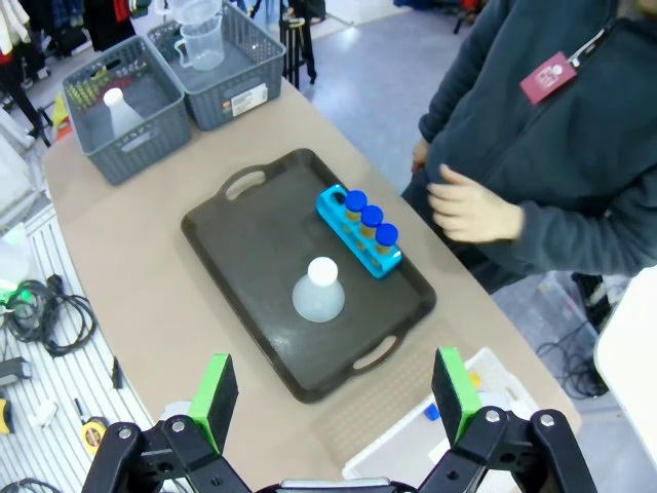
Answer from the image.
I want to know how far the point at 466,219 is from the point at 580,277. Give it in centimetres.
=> Approximately 128.9 centimetres.
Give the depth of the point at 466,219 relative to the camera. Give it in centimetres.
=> The camera is 51.5 centimetres from the point at 466,219.
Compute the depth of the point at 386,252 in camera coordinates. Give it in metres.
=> I'd say 0.596 metres.
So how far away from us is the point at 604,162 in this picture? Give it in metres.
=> Looks like 0.401 metres.
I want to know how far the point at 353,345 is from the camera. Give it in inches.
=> I'd say 23.2 inches.
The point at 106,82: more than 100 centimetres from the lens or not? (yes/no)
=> no
